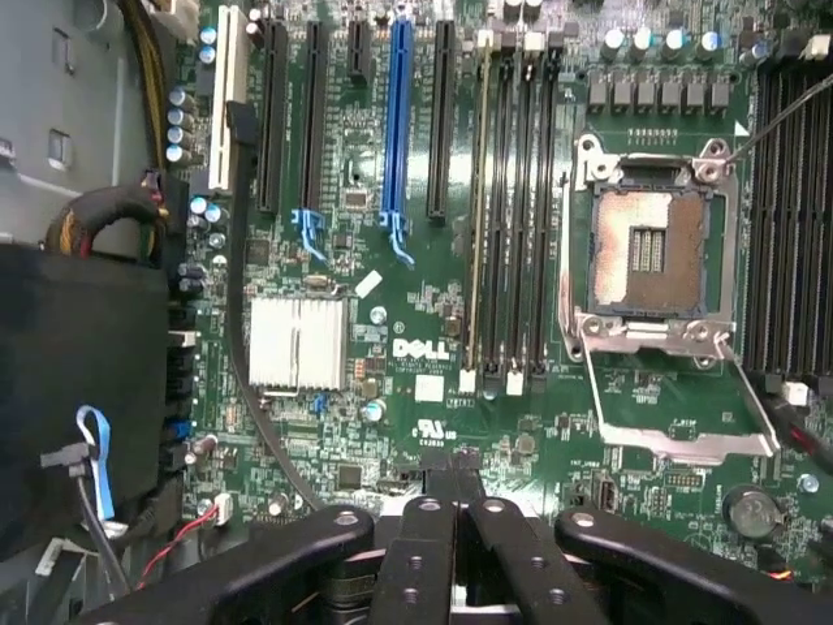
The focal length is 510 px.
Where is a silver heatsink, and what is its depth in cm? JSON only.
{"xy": [300, 335], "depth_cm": 23.7}
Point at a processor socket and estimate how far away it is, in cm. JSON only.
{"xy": [648, 228], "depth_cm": 22.8}
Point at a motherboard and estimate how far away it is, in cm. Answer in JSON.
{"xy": [527, 263], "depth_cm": 23.3}
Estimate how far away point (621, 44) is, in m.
0.228
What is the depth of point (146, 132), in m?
0.247
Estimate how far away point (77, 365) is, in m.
0.176
